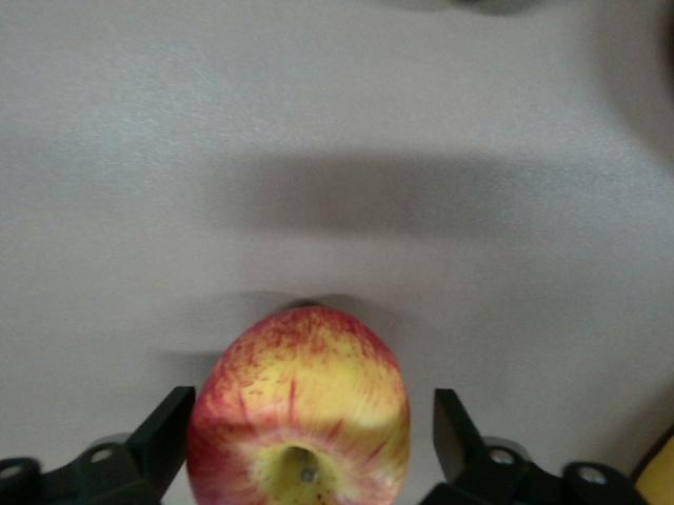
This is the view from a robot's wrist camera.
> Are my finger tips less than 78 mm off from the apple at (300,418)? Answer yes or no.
Yes.
